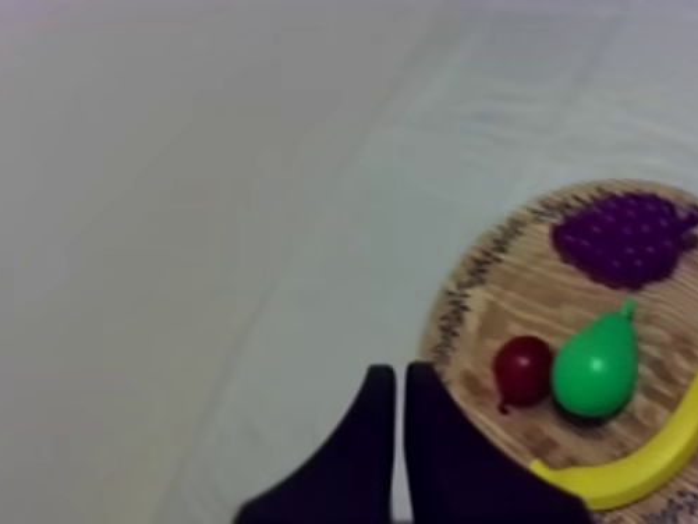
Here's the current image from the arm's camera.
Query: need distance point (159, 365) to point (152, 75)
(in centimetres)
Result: 31.4
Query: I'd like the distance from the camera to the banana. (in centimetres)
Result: 32.3
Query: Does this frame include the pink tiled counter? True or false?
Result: False
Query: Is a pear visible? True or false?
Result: True
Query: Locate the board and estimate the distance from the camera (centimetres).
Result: (539, 300), 46.3 cm
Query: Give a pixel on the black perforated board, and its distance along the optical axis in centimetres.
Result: No black perforated board in view
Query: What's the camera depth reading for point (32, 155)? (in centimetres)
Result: 44.9
